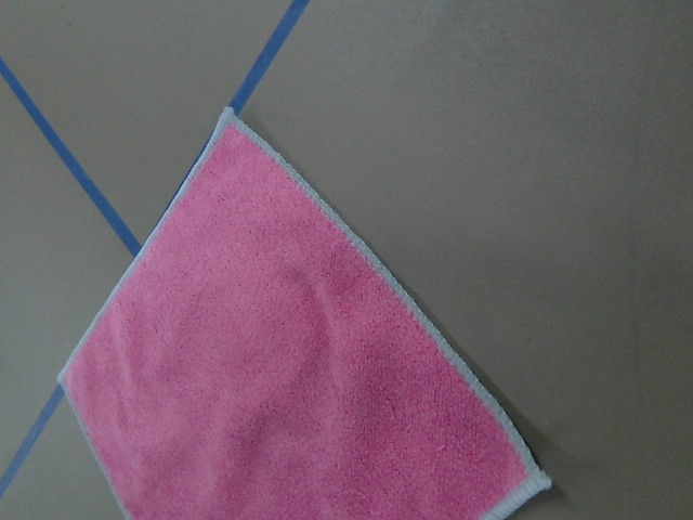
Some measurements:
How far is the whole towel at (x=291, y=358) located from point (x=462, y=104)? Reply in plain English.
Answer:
The estimated distance from point (x=462, y=104) to the whole towel at (x=291, y=358) is 15.0cm.
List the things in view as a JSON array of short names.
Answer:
["pink cloth", "blue lines", "grey-brown surface"]
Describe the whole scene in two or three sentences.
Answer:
A pink cloth with a pale edging lies on a plain grey-brown surface, with its lower part cut off by the bottom of the photo. Straight blue lines run across the surface on the left, and the cloth covers part of them. The lighting is dim.
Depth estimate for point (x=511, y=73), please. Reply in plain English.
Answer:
In camera coordinates, point (x=511, y=73) has a depth of 21.6cm.
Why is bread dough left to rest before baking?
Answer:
So that it can rise.
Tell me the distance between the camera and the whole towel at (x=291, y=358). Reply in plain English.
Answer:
The distance from the camera to the whole towel at (x=291, y=358) comes out to 26.0cm.
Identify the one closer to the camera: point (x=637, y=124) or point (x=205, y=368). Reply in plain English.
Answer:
Of point (x=637, y=124) and point (x=205, y=368), the camera is closer to point (x=637, y=124).
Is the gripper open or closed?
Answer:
Can't tell; no gripper is visible.
